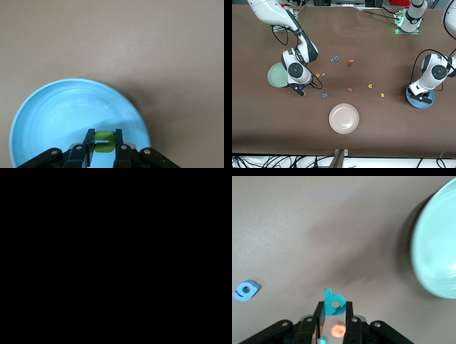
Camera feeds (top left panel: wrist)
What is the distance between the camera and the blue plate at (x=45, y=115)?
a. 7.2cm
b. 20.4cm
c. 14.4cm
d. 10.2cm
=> b
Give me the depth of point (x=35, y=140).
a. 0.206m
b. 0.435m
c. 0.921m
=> a
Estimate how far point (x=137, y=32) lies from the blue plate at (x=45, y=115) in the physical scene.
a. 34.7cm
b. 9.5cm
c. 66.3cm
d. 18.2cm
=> d
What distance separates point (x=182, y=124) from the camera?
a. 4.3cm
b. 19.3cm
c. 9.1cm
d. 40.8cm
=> b
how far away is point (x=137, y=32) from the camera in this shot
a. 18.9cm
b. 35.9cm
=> a
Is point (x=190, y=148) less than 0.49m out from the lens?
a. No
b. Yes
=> b
